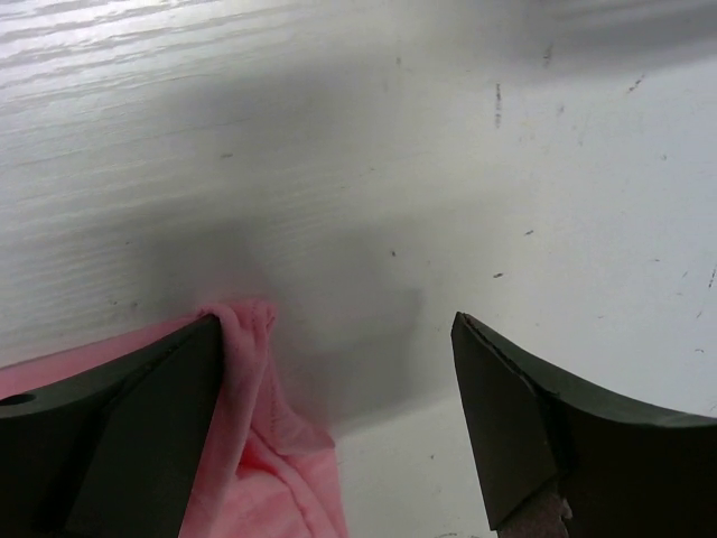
the depth at the spot at pixel (269, 315)? Give it in m. Roughly is fine. Approximately 0.16 meters
0.08 meters: is the spot at pixel (631, 191) farther than that from the camera? Yes
Estimate depth: the spot at pixel (431, 326). Give it in m. Roughly is fine. Approximately 0.19 meters
is the spot at pixel (462, 481) further away than 0.1 meters from cam Yes
please estimate depth for the spot at pixel (411, 244)
Give it in m. Roughly is fine. Approximately 0.17 meters
